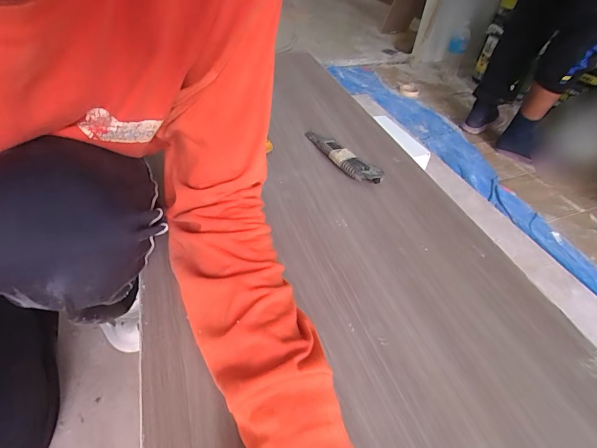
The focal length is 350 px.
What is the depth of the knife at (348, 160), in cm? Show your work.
Edge pixels: (304, 134), (379, 182)
True span across the view ≈ 13.2 cm
Apparent span = √((379 − 304)² + (182 − 134)²) = 89 px
Depth = focal length × true span ÷ apparent span = 350 × 13.2 ÷ 89 = 51.9 cm
